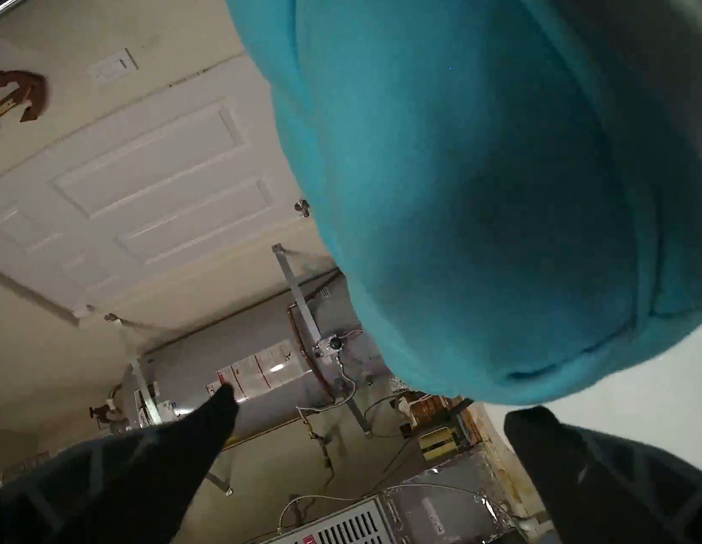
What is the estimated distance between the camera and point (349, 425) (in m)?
2.189

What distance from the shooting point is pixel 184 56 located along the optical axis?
1.100m

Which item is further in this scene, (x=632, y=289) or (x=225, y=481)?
(x=225, y=481)

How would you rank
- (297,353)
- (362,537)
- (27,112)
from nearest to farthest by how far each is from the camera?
1. (27,112)
2. (362,537)
3. (297,353)

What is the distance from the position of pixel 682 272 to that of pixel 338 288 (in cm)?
192.5

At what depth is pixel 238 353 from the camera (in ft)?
6.417

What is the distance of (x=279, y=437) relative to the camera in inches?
89.55

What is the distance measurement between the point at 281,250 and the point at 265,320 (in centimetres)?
36.6

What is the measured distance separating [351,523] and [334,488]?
2.343 feet

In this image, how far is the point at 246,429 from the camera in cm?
198.8

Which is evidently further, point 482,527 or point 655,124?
point 482,527

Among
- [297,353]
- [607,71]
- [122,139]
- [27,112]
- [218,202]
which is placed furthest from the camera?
[297,353]

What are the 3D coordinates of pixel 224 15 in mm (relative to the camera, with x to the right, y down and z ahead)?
(-330, -673, 1055)

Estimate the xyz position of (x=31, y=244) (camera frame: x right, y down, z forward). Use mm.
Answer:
(-1169, -114, 1416)

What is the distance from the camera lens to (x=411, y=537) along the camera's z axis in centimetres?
149.2

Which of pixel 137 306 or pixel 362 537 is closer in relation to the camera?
pixel 362 537

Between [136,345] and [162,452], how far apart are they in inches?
94.85

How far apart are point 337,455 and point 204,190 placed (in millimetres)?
1521

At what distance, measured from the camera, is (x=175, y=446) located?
8.4 cm

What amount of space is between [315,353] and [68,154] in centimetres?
121.7

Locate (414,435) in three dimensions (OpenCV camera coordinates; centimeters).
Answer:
(30.4, 77.4, 190.3)

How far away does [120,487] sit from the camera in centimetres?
6.5

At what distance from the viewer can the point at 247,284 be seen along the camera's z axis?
2.131 meters
